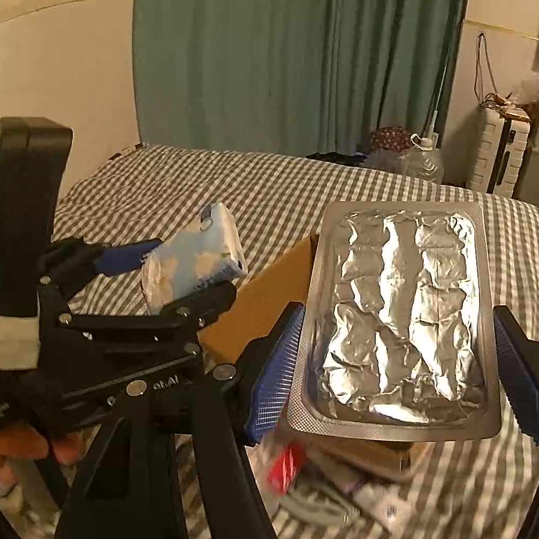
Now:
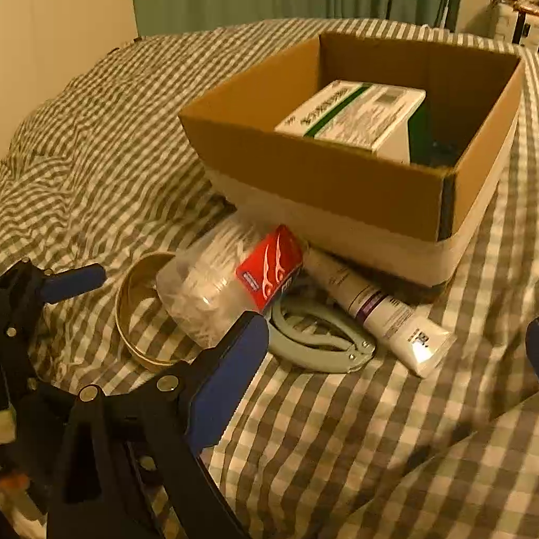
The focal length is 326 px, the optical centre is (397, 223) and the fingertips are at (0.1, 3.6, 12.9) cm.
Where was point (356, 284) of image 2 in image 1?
[346, 474]
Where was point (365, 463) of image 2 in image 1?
out of view
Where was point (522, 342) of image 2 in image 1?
[462, 513]
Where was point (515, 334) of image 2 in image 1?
[457, 508]
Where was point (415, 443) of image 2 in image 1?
out of view
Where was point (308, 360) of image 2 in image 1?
[312, 518]
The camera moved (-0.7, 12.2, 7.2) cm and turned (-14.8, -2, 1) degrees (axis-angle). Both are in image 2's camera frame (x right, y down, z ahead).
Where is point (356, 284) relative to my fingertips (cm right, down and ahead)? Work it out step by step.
Same point in image 1: (346, 474)
Lens distortion: too large to triangulate
Depth ~ 20.5 cm
Right of the camera = (x - centre x) * depth / focal length = (356 - 397) * 20.5 / 326 = -2.6 cm
Down from the camera = (y - centre y) * depth / focal length = (284 - 223) * 20.5 / 326 = 3.8 cm
Offset = (right, down, depth) - fingertips = (-2.6, 3.8, 20.5) - (0.1, 3.6, 12.9) = (-2.7, 0.2, 7.6) cm
Would the fingertips close on that exact spot? no
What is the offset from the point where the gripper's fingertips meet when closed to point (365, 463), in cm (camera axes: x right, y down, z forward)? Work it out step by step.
Same point in image 1: out of view, so can't triangulate
Depth ~ 14.2 cm
Right of the camera ~ -1.8 cm
Down from the camera ~ 13.1 cm
Offset = (right, down, depth) - fingertips = (-1.8, 13.1, 14.2) - (0.1, 3.6, 12.9) = (-1.9, 9.5, 1.3) cm
Would the fingertips close on that exact spot? no
